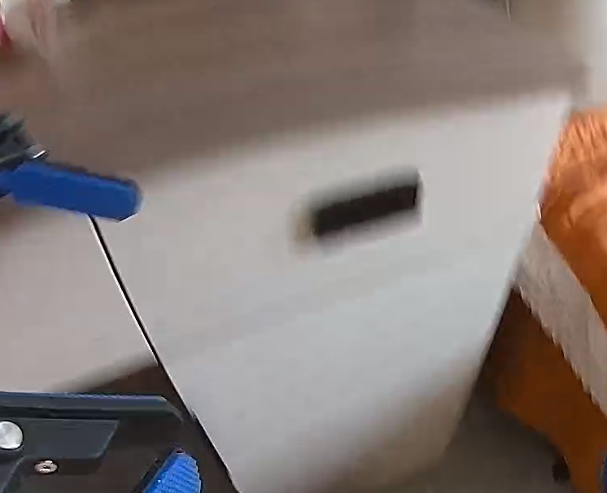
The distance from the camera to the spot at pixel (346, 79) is 25.5 centimeters.
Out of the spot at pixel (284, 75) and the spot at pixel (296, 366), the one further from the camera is the spot at pixel (296, 366).
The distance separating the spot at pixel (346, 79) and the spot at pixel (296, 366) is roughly 25.2 centimeters.
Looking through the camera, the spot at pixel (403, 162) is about 30.5 centimeters away.
